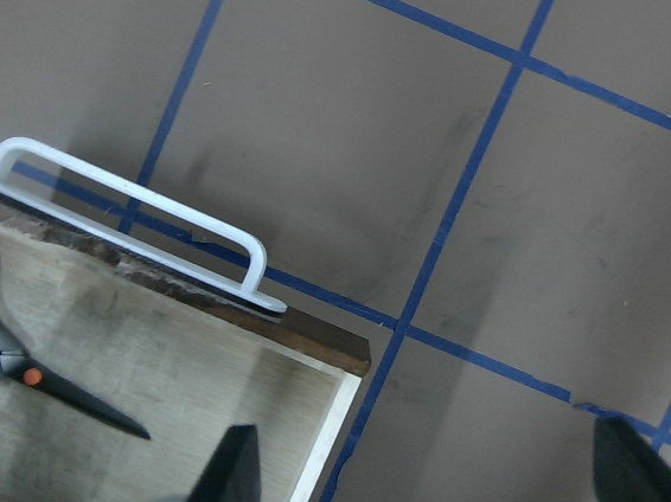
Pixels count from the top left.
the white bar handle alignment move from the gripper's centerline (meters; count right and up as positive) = -0.218, 0.090
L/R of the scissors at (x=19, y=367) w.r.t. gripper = left
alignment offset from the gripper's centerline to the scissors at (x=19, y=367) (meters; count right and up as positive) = -0.235, -0.043
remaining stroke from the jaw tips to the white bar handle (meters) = 0.155
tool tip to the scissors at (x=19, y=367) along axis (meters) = 0.168
